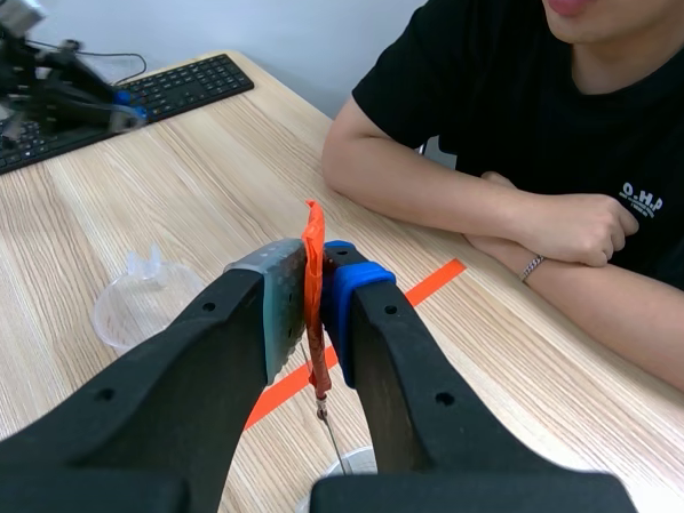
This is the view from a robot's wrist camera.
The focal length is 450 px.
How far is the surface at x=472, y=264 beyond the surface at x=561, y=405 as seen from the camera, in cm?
10.9cm
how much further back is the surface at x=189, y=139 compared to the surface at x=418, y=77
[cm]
18.4cm
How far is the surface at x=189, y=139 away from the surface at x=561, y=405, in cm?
61.7cm
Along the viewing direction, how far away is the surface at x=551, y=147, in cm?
49.3cm
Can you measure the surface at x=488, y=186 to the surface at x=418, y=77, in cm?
15.2cm
